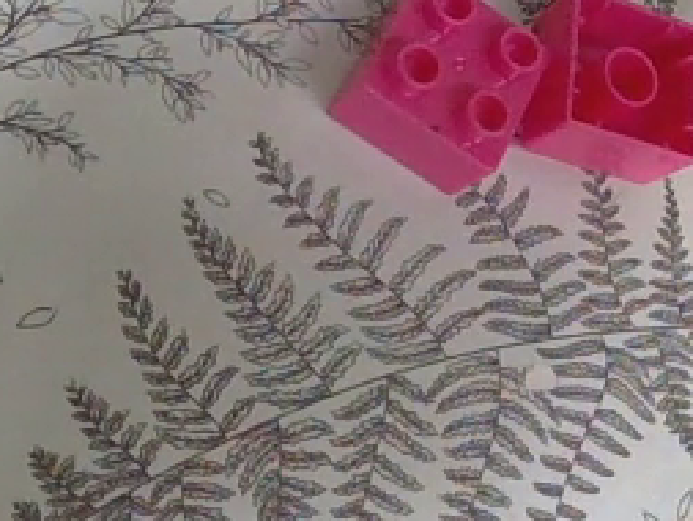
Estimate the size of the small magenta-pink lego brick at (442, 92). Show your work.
Physical span ≈ 3.6 cm
Edges: (397, 161), (497, 11)
Apparent span = √((497 − 397)² + (161 − 11)²) = 180 px
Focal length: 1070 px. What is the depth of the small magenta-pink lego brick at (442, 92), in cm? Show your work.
Distance = focal length × physical span ÷ apparent span = 1070 × 3.6 ÷ 180 = 21.4 cm
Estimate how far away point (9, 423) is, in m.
0.177
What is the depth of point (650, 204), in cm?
23.8
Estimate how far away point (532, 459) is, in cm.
20.9
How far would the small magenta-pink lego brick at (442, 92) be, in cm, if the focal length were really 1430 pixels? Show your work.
Distance = focal length × physical span ÷ apparent span = 1430 × 3.6 ÷ 180 = 28.6 cm
